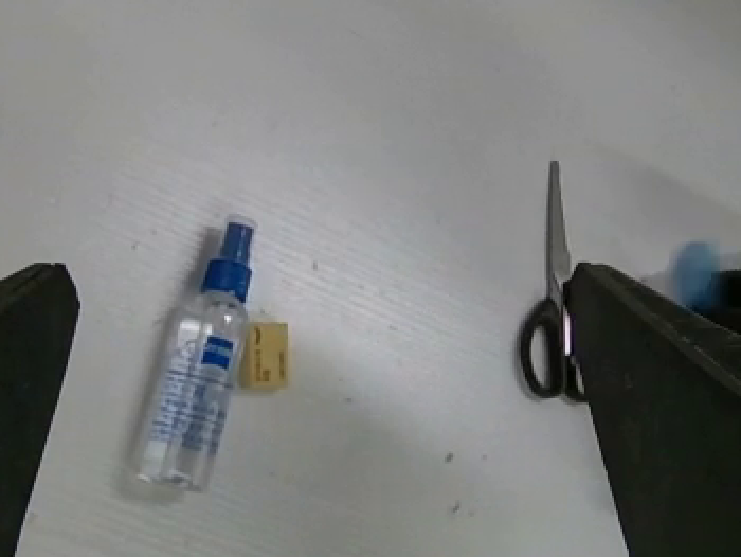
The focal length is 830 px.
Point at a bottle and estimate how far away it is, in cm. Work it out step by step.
Pixel: (193, 384)
Endpoints: (169, 484), (235, 221)
Apparent size = sqrt((235 - 169)^2 + (484 - 221)^2) = 271 px
Actual size ≈ 12.6 cm
Distance = focal length * actual size / apparent size = 830 * 12.6 / 271 = 38.6 cm
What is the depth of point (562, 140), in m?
0.565
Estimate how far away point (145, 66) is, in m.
0.431
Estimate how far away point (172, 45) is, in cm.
44.2
